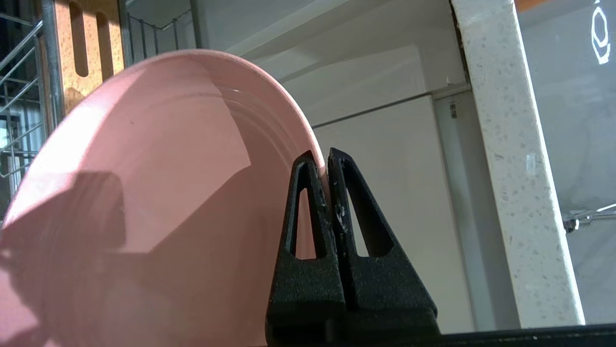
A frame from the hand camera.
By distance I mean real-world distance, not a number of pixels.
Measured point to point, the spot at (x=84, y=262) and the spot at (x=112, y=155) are 6.7cm apart.
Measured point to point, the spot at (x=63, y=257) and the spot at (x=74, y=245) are 0.8cm apart.
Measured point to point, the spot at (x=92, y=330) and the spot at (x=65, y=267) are 4.1cm apart.
